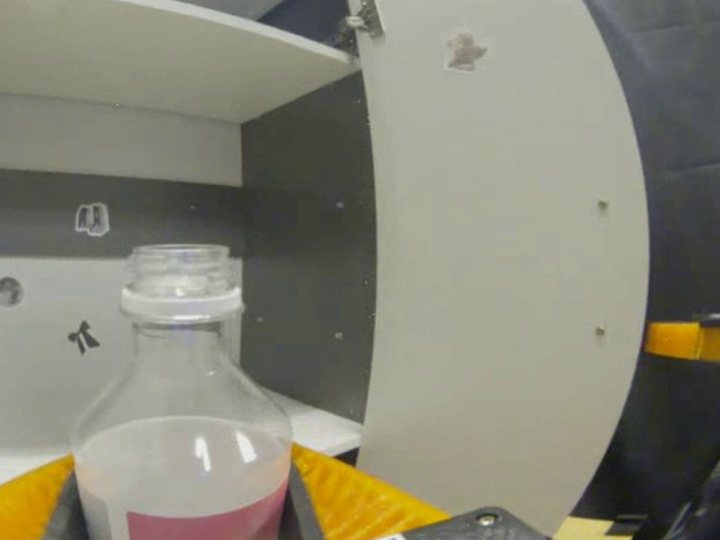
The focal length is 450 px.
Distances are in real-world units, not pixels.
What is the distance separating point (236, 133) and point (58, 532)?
25.74 inches

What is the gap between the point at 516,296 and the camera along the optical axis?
1.176 ft

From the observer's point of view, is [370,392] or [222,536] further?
[370,392]

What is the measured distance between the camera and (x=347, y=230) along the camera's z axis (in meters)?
0.501

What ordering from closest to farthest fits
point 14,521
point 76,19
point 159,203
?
point 14,521
point 76,19
point 159,203

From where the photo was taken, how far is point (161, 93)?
1.586 feet

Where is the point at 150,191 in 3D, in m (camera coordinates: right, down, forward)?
(-0.277, -0.121, 0.528)

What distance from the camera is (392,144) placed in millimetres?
445

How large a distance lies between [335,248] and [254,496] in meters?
0.424

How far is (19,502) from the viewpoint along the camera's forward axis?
0.081 metres

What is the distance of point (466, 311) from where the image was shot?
0.391 metres

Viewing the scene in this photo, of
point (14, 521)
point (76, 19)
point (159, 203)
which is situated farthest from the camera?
point (159, 203)

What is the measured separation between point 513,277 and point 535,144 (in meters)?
0.122

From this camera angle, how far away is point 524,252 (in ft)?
1.157

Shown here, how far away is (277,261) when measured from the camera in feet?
1.945

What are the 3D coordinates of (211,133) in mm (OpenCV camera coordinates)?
(-212, -233, 599)

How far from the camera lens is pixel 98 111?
1.537 ft

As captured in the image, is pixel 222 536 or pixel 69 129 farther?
pixel 69 129

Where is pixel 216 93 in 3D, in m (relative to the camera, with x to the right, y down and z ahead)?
(-0.174, -0.263, 0.509)

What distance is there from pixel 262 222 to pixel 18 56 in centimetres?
41.1

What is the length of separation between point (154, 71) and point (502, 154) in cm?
39.0

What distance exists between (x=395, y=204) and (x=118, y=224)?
35.0 cm

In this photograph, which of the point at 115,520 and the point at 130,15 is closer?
the point at 115,520
